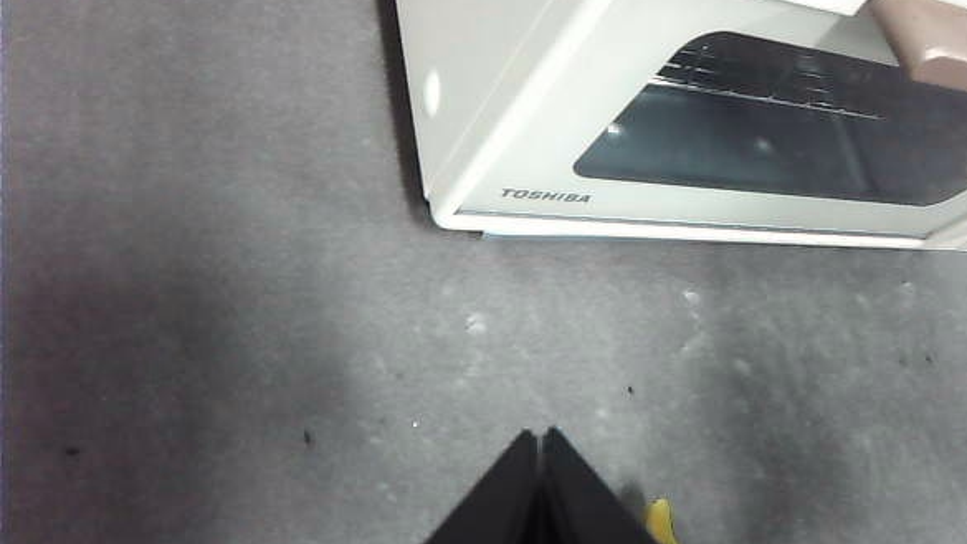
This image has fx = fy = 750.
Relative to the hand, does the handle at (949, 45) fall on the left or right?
right
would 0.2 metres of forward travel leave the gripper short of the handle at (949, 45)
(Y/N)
N.
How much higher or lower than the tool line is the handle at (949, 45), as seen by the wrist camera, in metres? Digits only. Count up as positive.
0.056
